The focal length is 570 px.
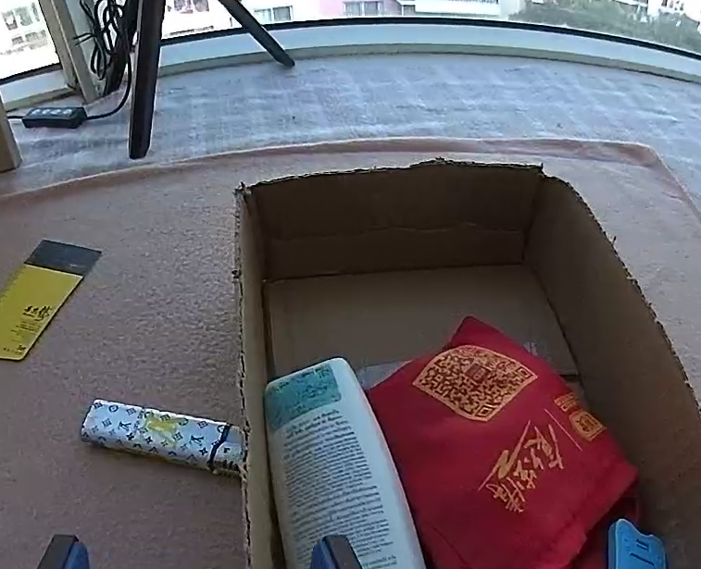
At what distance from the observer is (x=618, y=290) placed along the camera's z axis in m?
0.244

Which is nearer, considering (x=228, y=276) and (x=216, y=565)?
(x=216, y=565)

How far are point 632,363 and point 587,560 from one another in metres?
0.092

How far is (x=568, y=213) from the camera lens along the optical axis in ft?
0.921

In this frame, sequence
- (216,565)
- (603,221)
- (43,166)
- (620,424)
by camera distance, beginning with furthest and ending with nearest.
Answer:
(43,166)
(603,221)
(620,424)
(216,565)

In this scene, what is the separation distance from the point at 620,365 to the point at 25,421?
288mm

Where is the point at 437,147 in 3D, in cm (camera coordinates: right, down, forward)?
(6.8, -10.2, 41.8)

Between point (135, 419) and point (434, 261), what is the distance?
0.179m

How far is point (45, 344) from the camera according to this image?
282 mm

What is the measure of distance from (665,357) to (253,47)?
0.468 metres

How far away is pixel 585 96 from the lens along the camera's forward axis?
523 millimetres

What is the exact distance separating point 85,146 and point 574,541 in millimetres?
444

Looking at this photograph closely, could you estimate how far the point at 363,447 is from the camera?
19.5 cm

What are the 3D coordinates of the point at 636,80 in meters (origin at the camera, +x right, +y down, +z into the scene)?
(0.343, -0.247, 0.579)

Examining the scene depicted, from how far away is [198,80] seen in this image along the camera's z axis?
0.516m

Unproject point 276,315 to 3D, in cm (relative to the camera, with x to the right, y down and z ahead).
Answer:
(-3.8, 1.6, 29.2)

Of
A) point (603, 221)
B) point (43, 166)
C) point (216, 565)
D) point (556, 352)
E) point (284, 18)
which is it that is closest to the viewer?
point (216, 565)

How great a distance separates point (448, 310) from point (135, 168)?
0.802 ft

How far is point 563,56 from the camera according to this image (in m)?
0.582

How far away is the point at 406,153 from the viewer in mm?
413

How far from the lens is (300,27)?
559 mm

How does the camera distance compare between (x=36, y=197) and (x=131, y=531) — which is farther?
(x=36, y=197)

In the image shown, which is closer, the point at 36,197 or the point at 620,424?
the point at 620,424
